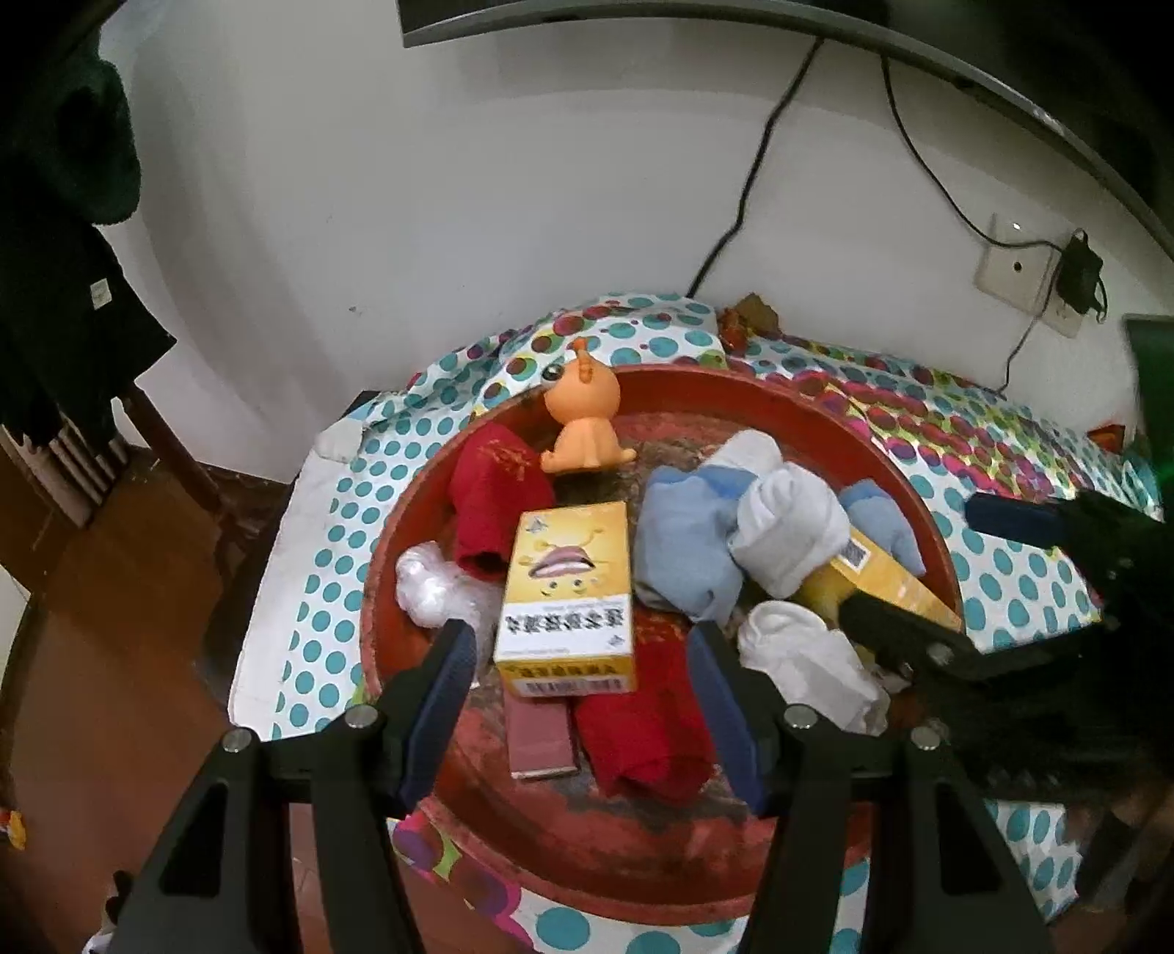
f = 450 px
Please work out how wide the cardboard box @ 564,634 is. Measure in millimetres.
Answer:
51 mm
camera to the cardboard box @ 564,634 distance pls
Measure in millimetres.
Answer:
163 mm
